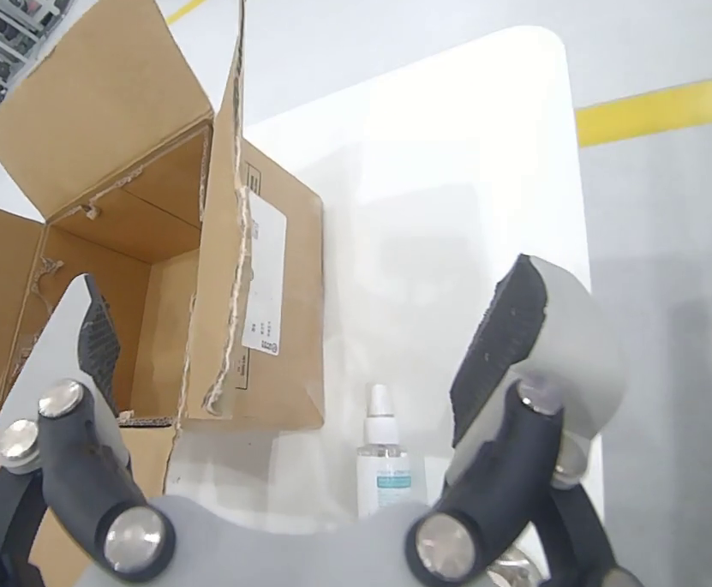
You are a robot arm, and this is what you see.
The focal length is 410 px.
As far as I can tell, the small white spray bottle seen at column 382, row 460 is 30.9 cm from the camera.
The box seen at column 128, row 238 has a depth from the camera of 48.7 cm.
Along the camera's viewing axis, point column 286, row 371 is 34.0 cm out.
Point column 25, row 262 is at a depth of 41.7 cm.
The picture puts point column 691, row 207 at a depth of 80.1 cm.
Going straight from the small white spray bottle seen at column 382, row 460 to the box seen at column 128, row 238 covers 40.2 cm.
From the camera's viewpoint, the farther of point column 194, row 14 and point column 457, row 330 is point column 194, row 14.
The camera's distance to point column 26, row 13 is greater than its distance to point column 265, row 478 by 292.3 cm.
